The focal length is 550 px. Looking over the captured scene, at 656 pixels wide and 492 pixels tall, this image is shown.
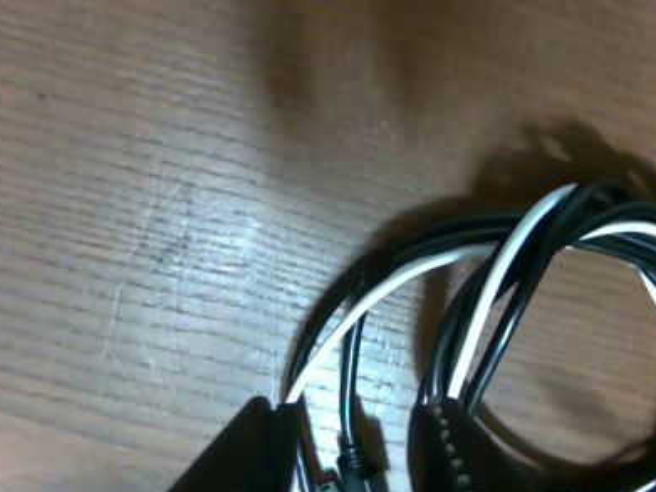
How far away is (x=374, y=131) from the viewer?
0.469ft

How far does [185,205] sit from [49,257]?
42mm

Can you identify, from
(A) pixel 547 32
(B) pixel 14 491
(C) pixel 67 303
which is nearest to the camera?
(A) pixel 547 32

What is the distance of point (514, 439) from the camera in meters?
0.177

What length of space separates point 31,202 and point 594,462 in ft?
0.635

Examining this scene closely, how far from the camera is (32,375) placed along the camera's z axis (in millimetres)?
169

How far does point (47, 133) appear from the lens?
0.472ft

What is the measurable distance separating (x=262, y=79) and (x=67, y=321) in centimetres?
9.1

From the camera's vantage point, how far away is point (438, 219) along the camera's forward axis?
15.1 cm

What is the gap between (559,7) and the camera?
0.132 m

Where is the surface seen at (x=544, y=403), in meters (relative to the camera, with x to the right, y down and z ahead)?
(0.070, 0.051, 0.173)

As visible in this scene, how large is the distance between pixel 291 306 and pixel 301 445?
4.8cm

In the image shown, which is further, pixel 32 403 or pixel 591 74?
pixel 32 403

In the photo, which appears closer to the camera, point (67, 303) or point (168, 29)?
point (168, 29)

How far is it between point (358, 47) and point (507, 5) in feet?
0.126

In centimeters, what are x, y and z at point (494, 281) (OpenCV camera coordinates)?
(4.2, 0.9, 13.5)

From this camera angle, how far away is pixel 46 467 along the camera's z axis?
7.14 inches

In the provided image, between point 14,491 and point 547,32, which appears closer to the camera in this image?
point 547,32

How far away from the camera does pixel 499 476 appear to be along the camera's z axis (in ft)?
0.219

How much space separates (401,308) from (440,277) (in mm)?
15

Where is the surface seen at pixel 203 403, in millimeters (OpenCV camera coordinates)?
(-38, 49, 173)

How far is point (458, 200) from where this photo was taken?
14.9 cm

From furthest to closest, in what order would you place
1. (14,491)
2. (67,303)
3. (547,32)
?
(14,491), (67,303), (547,32)
